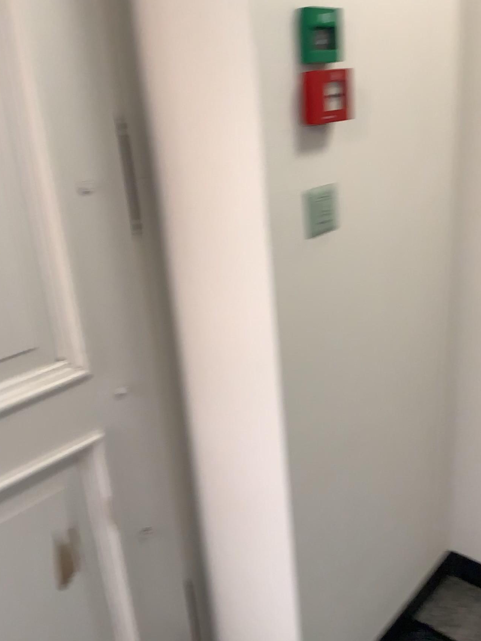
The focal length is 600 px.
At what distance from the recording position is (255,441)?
129cm

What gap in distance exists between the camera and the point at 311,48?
99 centimetres

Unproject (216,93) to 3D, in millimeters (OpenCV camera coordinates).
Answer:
(-44, -405, 1054)

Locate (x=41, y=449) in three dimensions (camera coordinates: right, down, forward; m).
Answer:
(-0.36, 0.23, 1.09)

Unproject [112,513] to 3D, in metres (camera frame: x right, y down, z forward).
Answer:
(-0.26, 0.40, 1.25)

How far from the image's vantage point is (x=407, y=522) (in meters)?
1.58

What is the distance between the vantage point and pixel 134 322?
119cm

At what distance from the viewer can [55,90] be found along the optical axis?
100cm

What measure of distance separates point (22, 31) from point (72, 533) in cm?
91

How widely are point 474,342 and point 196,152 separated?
0.98m

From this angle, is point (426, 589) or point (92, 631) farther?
point (426, 589)

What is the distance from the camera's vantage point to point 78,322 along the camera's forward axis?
1102mm

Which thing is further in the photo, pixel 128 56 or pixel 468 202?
pixel 468 202

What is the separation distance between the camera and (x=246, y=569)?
4.82 feet

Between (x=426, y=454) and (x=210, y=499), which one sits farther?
(x=426, y=454)

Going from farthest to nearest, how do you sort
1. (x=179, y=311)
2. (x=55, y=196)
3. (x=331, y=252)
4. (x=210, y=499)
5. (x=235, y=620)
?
(x=235, y=620), (x=210, y=499), (x=179, y=311), (x=331, y=252), (x=55, y=196)

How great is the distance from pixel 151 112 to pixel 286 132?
0.33 m

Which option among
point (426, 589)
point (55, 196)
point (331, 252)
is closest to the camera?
point (55, 196)

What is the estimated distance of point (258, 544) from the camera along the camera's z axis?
4.61ft

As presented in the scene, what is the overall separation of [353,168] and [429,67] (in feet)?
1.11

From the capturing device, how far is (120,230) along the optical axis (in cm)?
113

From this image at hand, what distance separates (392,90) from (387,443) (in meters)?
0.80

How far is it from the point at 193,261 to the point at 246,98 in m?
0.35
